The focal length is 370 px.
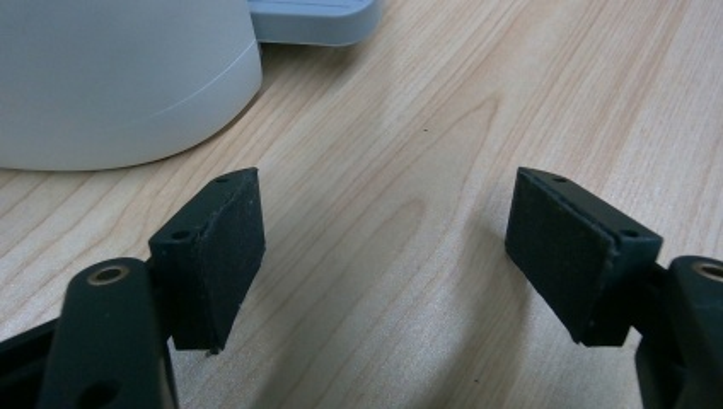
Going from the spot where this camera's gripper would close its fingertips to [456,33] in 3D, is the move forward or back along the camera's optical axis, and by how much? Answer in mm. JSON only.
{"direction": "forward", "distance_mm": 30}

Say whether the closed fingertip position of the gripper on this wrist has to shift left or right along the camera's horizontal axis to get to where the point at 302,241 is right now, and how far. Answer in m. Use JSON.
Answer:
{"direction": "left", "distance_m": 0.027}

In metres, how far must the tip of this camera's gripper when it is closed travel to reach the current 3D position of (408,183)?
0.01

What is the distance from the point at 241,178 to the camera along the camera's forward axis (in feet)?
0.28

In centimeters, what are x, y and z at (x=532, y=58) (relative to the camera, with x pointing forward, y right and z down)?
(13.6, 6.3, -5.4)

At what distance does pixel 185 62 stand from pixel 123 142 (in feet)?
0.10

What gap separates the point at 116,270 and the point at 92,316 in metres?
0.01

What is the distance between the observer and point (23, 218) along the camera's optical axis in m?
0.11

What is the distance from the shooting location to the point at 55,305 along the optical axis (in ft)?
0.32

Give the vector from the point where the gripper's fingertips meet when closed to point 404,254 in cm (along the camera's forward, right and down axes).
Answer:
(-0.8, 0.2, 1.2)

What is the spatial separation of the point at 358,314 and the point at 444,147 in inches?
2.31

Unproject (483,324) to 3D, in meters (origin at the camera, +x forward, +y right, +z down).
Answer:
(0.096, 0.032, 0.031)

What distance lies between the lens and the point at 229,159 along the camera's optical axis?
116mm

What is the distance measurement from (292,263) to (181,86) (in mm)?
55

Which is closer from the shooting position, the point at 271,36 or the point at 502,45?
the point at 271,36

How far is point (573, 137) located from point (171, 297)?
0.407 feet

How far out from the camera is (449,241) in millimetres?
105

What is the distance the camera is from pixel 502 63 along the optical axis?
0.443 ft

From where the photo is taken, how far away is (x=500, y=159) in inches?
4.62

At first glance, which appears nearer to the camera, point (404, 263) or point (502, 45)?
point (404, 263)

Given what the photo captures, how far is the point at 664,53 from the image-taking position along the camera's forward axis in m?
0.14

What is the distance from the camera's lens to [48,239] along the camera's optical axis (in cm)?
10.4

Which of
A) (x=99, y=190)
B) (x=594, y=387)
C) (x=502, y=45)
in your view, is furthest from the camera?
(x=502, y=45)

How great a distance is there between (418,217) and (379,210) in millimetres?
12

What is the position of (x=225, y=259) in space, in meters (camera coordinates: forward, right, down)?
(0.075, -0.028, 0.011)

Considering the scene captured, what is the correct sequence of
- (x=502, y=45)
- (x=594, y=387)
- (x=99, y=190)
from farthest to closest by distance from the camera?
(x=502, y=45)
(x=99, y=190)
(x=594, y=387)
